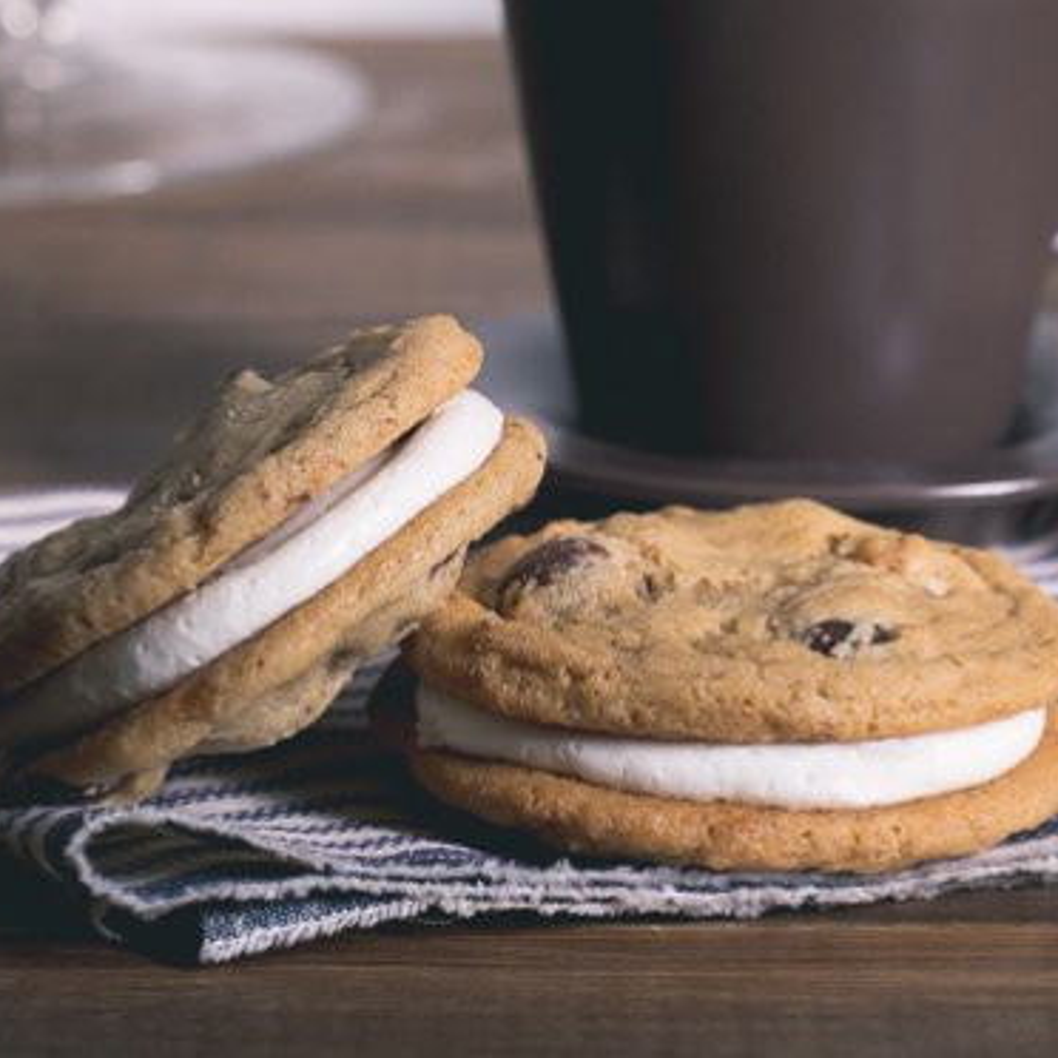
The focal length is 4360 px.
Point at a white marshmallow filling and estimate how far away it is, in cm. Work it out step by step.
Location: (738, 757)
Edge pixels: (419, 740), (1011, 769)
Apparent size = sqrt((1011 - 419)^2 + (769 - 740)^2) = 593 px
True size ≈ 7.0 cm
Depth = focal length * true size / apparent size = 4360 * 7.0 / 593 = 51.5 cm
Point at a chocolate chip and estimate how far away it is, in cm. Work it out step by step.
Location: (547, 567)
Edge pixels: (496, 598), (601, 544)
Apparent size = sqrt((601 - 496)^2 + (598 - 544)^2) = 118 px
True size ≈ 1.5 cm
Depth = focal length * true size / apparent size = 4360 * 1.5 / 118 = 55.4 cm
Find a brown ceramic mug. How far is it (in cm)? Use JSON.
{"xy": [820, 137], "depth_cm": 63.9}
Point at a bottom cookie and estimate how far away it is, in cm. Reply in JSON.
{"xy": [760, 826], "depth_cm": 51.1}
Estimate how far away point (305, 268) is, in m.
0.86
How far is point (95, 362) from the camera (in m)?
0.78
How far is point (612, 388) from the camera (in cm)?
66.5
